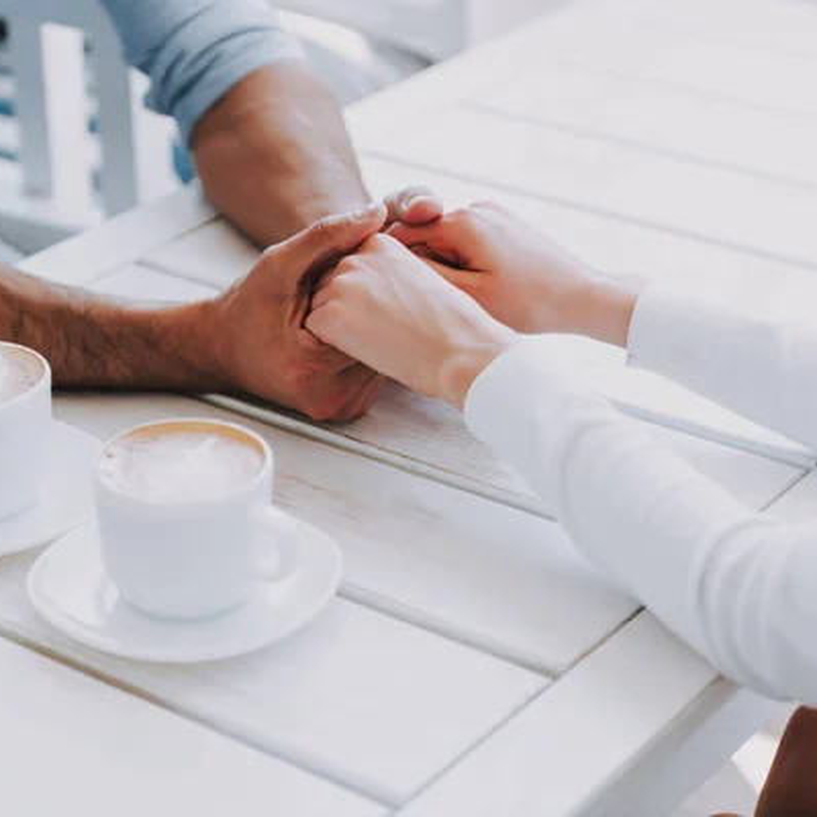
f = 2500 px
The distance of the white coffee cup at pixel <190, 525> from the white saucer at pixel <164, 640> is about 0.2 feet.
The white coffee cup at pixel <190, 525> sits 3.8 feet from the camera.
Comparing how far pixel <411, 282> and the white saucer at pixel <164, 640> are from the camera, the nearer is the white saucer at pixel <164, 640>.
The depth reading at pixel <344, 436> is 4.6 feet.
